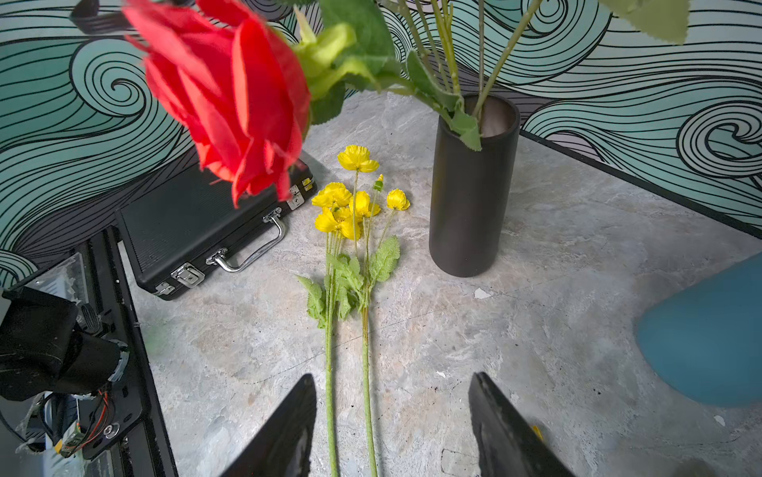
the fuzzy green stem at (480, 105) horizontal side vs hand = right
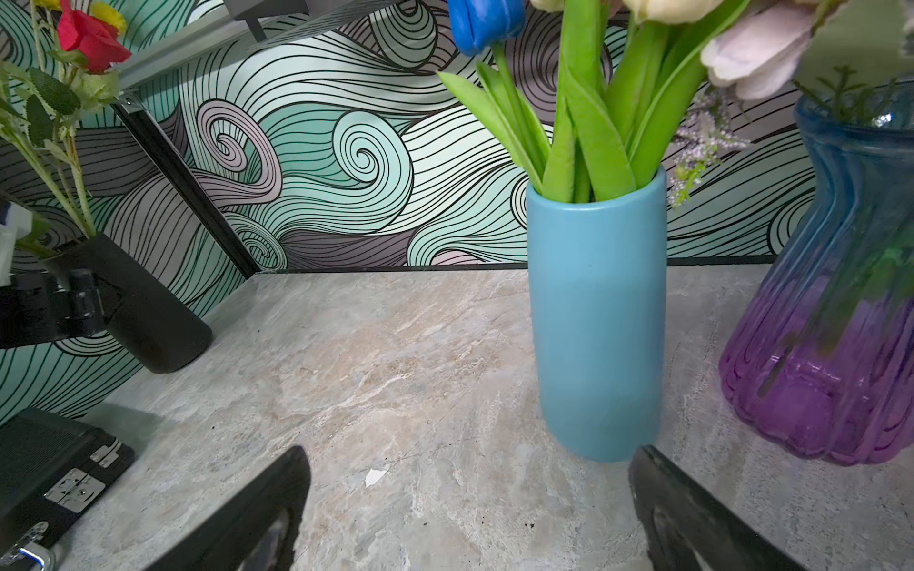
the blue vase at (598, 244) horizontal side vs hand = right
